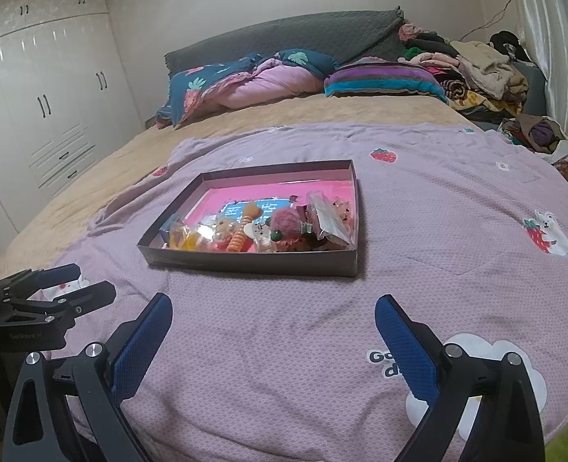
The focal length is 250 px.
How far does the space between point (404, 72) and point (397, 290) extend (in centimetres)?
120.3

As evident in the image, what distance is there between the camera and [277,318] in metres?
0.243

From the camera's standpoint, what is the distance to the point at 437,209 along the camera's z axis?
32.1 centimetres

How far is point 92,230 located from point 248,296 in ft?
1.530

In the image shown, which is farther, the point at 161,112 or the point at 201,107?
the point at 161,112

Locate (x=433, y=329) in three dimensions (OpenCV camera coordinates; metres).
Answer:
(0.140, 0.092, 0.193)

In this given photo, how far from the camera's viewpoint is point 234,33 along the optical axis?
66.58 inches

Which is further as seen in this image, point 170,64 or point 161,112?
point 170,64

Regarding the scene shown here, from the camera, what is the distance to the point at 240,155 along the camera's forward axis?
607 mm

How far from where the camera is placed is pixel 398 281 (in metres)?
0.246

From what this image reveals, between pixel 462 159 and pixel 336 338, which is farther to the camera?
pixel 462 159

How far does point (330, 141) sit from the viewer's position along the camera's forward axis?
598 millimetres

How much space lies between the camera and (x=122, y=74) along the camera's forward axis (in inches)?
80.97

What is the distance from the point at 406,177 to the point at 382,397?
1.174ft

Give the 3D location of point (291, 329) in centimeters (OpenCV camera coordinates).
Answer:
(0.8, 9.5, 23.0)

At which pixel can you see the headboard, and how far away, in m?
[283, 39], 1.635 m

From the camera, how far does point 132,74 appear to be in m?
2.093

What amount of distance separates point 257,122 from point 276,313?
0.864m
